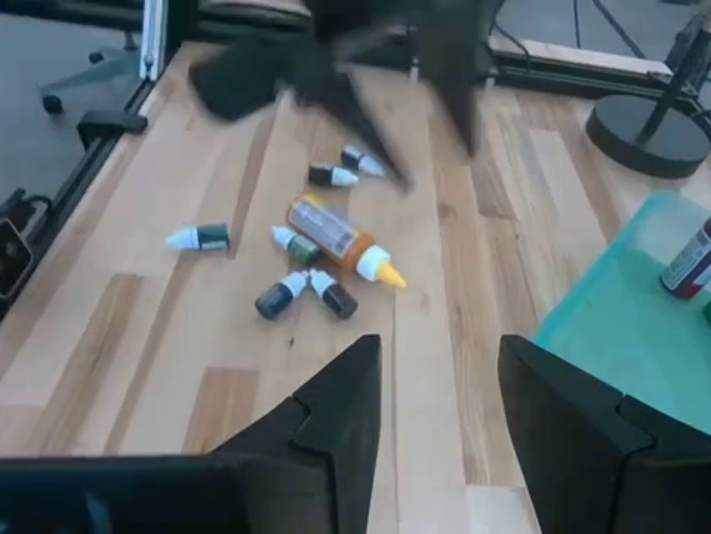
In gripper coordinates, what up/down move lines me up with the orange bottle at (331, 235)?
5.6 centimeters down.
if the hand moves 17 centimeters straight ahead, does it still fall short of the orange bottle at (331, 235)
Yes.
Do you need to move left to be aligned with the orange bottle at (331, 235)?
Yes.
